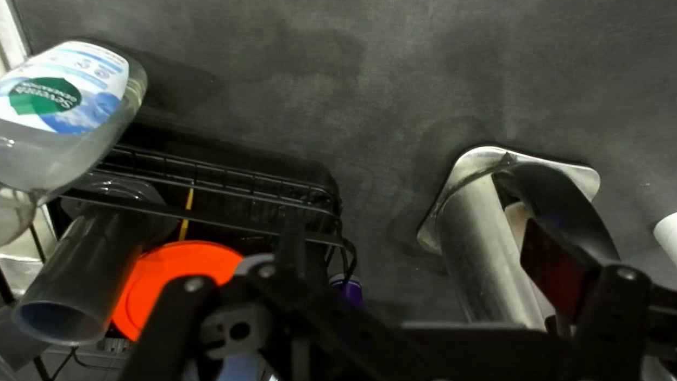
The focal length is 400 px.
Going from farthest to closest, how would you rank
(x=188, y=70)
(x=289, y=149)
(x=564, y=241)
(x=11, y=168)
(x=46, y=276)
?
(x=289, y=149) > (x=188, y=70) > (x=46, y=276) > (x=11, y=168) > (x=564, y=241)

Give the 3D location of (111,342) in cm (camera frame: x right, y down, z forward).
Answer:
(-28.9, 19.3, 51.1)

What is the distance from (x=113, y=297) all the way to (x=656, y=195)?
563 millimetres

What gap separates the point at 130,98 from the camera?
0.330 metres

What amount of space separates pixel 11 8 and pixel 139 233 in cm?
20.9

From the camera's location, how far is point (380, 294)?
0.576 metres

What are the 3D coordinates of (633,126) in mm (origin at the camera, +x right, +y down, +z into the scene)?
(290, -63, 389)

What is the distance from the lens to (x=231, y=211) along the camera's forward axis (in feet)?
1.404

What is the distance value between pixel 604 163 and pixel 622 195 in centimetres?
5.9

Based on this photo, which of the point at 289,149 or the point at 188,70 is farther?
the point at 289,149

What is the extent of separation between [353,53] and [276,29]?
68mm

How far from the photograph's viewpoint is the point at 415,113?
1.249 feet

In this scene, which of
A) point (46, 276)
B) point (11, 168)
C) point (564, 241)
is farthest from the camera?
point (46, 276)

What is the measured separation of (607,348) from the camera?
0.258ft

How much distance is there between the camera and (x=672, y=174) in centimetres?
42.7

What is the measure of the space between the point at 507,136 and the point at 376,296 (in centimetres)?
29.9

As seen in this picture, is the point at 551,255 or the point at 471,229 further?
the point at 471,229

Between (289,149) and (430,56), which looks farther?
(289,149)

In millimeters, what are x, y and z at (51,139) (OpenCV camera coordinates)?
(-182, -32, 256)

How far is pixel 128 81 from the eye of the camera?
0.333 metres

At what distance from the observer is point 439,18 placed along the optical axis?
0.323m

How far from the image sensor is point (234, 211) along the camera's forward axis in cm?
42.9

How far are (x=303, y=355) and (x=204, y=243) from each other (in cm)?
35.3
